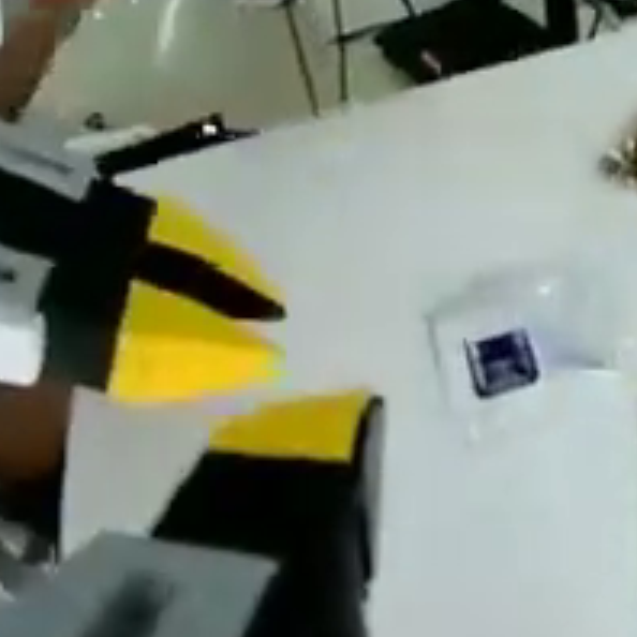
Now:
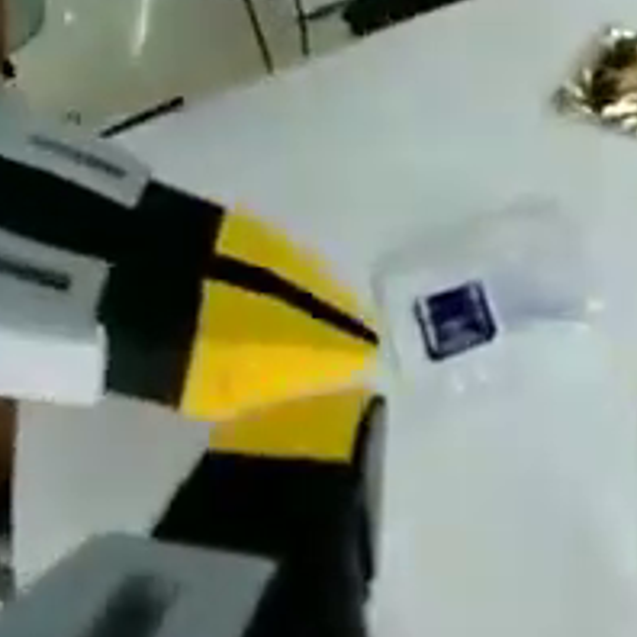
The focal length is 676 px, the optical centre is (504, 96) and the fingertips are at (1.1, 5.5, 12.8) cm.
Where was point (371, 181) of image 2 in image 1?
[422, 229]
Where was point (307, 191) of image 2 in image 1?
[357, 233]
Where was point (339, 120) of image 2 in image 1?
[391, 168]
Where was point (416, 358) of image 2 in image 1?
[464, 394]
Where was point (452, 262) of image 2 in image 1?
[498, 310]
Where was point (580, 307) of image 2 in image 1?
[613, 355]
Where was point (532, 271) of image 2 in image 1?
[571, 322]
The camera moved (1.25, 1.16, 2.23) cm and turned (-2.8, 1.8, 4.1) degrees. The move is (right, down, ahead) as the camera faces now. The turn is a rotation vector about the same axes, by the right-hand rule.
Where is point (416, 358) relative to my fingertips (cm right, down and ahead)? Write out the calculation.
Same point in image 1: (464, 394)
Lens distortion: large, but it mostly cancels out here
Without the rotation = (464, 394) rotated by (2.8, -1.8, -4.1) degrees = (464, 359)
Disparity in x = 464 − 416 = 48 px
Pixels from centre = 464 − 504 = -40 px
Depth = (focal length × move right − pixels from centre × move ahead) / disparity = (676 × 1.25 − (-40) × 2.23) / 48 = (845 − (-89.2)) / 48 = 934.2 / 48 = 19.5 cm
Right of the camera ≈ -2.7 cm
Down from the camera ≈ 8.1 cm
Offset = (right, down, depth) − fingertips = (-2.7, 8.1, 19.5) − (1.1, 5.5, 12.8) = (-3.8, 2.6, 6.7) cm
Is that point where the fingertips would close? no
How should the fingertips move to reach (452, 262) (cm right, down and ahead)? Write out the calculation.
Same point in image 1: (498, 310)
Lens distortion: small
Without the rotation = (498, 310) rotated by (2.8, -1.8, -4.1) degrees = (491, 275)
Disparity in x = 491 − 452 = 39 px
Pixels from centre = 491 − 504 = -13 px
Depth = (focal length × move right − pixels from centre × move ahead) / disparity = (676 × 1.25 − (-13) × 2.23) / 39 = (845 − (-28.99)) / 39 = 873.99 / 39 = 22.4 cm
Right of the camera = (x − centre x) × depth / focal length = (452 − 504) × 22.4 / 676 = -1.7 cm
Down from the camera = (y − centre y) × depth / focal length = (262 − 96) × 22.4 / 676 = 5.5 cm
Offset = (right, down, depth) − fingertips = (-1.7, 5.5, 22.4) − (1.1, 5.5, 12.8) = (-2.8, 0.0, 9.6) cm
Is that point where the fingertips would close? no
